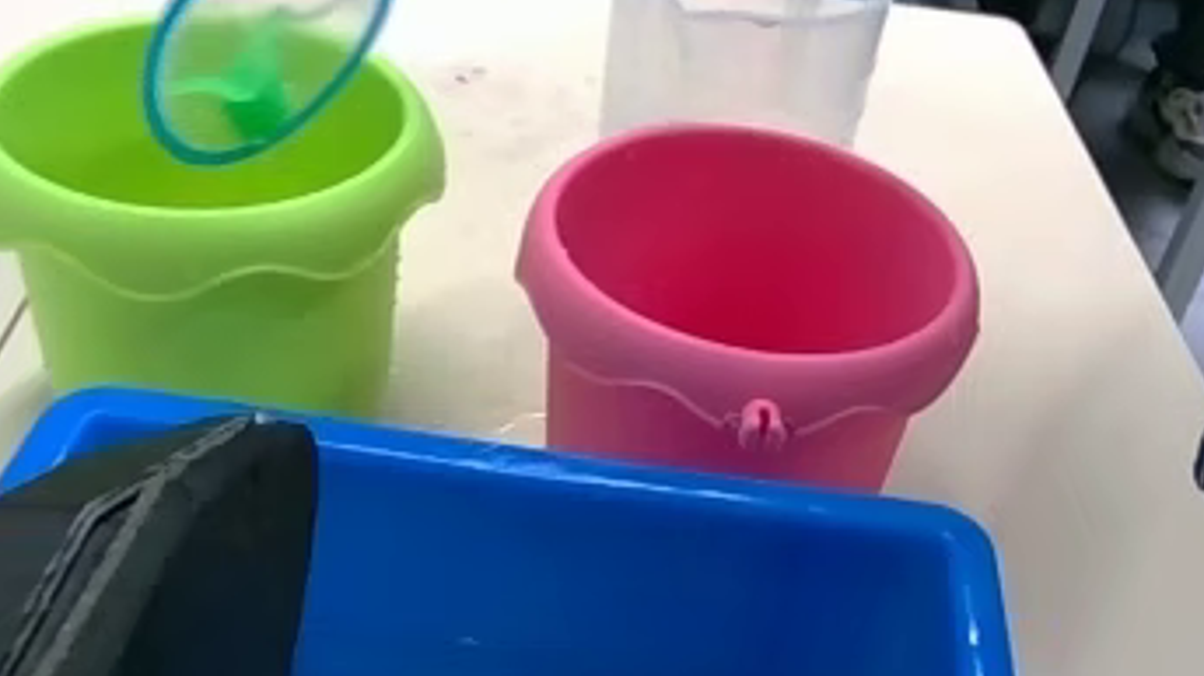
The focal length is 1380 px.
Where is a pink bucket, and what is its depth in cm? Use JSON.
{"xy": [845, 316], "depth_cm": 36.2}
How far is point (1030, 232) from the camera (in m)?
0.545
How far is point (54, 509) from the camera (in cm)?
7.2
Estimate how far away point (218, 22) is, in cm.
33.4
